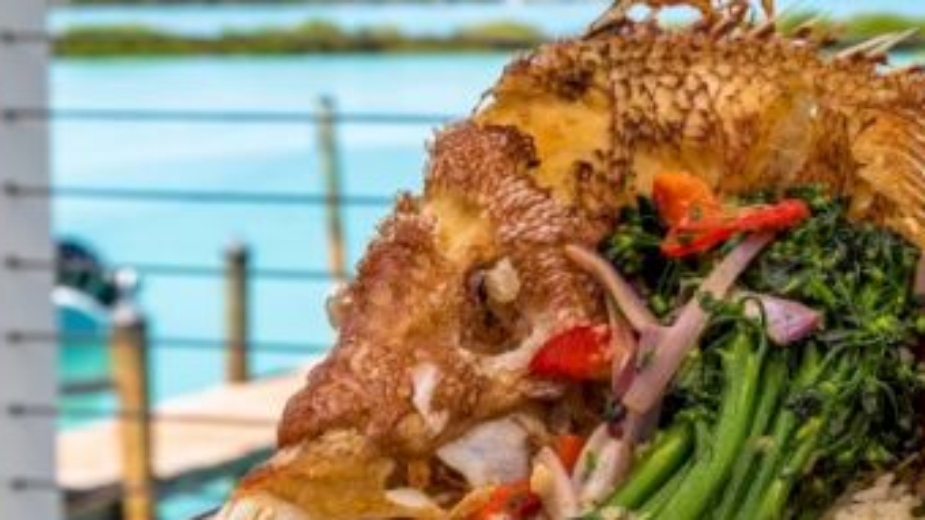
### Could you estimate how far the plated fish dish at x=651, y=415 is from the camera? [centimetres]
68 centimetres

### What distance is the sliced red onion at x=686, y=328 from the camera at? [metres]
0.69 metres

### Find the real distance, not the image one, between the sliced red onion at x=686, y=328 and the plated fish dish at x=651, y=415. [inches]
1 inch

